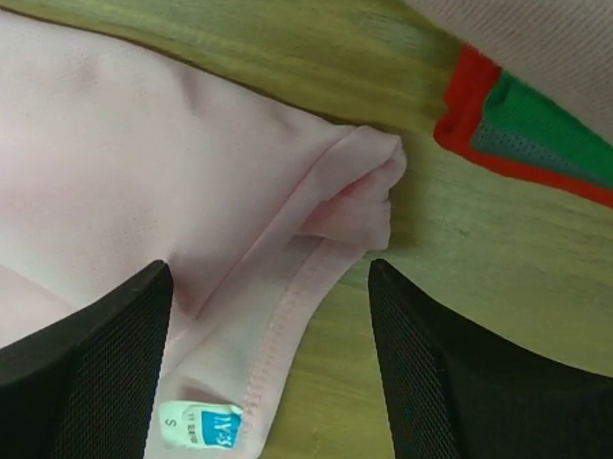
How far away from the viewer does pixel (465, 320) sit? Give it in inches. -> 4.0 inches
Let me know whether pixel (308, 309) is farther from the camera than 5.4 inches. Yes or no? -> yes
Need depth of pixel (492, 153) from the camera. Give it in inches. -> 4.7 inches
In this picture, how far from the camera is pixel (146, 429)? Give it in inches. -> 4.7 inches
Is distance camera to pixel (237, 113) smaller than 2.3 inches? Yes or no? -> no
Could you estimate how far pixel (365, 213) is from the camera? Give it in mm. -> 148 millimeters
